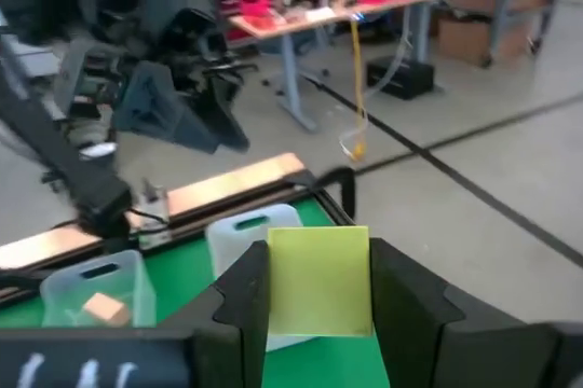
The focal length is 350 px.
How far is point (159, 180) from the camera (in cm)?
231.3
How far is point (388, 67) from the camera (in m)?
2.808
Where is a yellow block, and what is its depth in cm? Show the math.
Location: (319, 254)
Edges: (319, 228), (320, 336)
Size in pixels = √((320 − 319)² + (336 − 228)²) = 108 px
Actual size ≈ 2.9 cm
Depth = focal length × actual size ÷ size in pixels = 350 × 2.9 ÷ 108 = 9.4 cm
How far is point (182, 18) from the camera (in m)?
0.287
